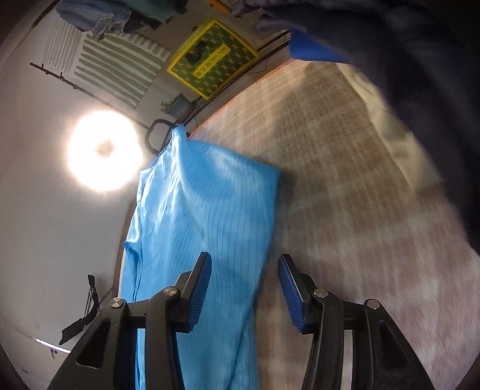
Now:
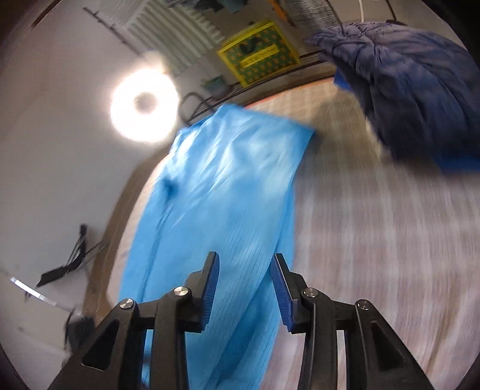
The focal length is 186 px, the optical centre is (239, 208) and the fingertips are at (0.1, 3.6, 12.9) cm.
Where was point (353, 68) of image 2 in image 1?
[315, 4]
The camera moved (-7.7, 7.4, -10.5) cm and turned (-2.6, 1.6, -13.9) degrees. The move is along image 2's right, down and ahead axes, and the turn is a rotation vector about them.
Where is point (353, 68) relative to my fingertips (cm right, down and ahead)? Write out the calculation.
Same point in image 1: (315, 4)
Lens distortion: too large to triangulate
Depth ≈ 13.4 cm
Right of the camera ≈ 12.8 cm
Down from the camera ≈ -15.8 cm
From the fingertips = (right, down, depth) - fingertips = (12.8, -15.8, 13.4) - (0.1, 3.6, 12.9) = (12.7, -19.4, 0.5) cm
Would the fingertips close on that exact spot? no
